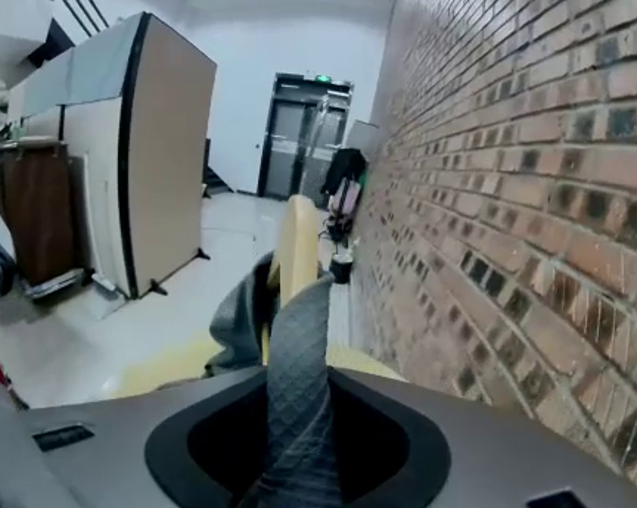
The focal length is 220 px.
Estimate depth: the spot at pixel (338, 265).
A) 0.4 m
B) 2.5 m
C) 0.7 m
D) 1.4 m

B

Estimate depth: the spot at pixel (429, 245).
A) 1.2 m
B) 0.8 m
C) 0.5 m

B

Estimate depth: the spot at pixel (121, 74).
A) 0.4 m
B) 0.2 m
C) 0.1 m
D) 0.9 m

D

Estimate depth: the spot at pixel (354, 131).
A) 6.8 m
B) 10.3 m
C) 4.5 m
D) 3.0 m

D

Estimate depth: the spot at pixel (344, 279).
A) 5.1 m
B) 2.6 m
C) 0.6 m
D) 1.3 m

B

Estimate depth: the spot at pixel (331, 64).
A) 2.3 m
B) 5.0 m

B

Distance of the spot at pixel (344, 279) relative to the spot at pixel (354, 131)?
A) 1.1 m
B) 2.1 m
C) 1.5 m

B

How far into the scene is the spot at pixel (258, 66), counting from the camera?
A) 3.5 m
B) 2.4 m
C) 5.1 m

C

